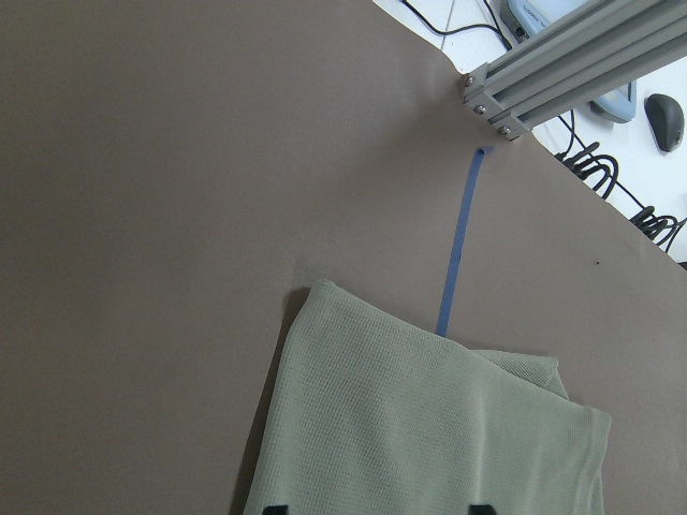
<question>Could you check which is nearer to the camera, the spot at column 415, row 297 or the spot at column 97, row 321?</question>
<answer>The closer one is the spot at column 97, row 321.</answer>
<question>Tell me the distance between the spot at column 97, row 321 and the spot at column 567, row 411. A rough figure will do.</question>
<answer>37cm or so.</answer>
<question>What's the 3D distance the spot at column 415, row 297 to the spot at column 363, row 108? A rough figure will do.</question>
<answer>~14cm</answer>
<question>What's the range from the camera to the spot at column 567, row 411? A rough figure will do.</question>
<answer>42cm.</answer>
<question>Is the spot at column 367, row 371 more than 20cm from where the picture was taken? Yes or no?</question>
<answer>Yes</answer>
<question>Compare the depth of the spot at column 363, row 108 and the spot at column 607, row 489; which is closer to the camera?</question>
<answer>The spot at column 363, row 108, it seems.</answer>
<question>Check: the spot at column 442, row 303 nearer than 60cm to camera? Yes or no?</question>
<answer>Yes</answer>
